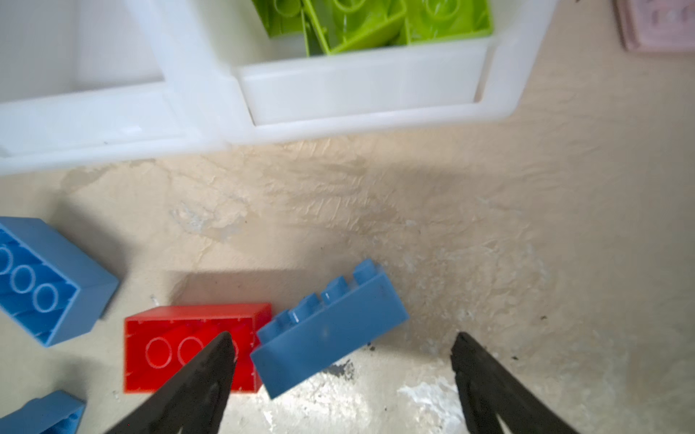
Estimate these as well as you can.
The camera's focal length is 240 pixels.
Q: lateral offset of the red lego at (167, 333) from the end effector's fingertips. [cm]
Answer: Left 8.1cm
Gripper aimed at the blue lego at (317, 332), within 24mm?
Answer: Yes
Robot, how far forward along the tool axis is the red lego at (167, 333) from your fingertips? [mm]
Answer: 17mm
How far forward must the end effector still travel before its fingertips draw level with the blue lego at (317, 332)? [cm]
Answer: 0.5cm
